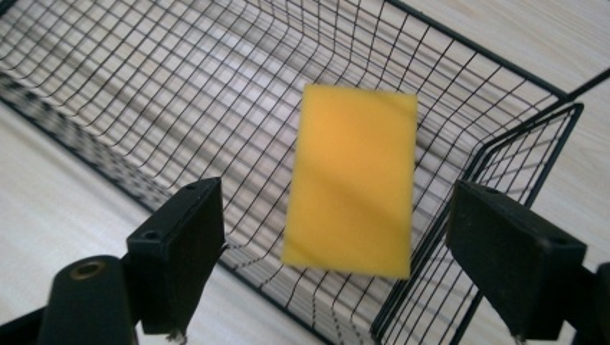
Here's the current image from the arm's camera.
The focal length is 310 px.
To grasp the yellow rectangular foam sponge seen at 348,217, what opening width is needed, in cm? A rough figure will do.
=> about 7 cm
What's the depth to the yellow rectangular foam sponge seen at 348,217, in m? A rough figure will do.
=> about 0.17 m
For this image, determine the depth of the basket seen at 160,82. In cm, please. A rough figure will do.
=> about 23 cm
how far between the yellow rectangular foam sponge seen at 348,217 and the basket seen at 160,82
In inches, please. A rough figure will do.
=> about 7 in
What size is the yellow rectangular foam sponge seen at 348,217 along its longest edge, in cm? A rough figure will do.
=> about 10 cm
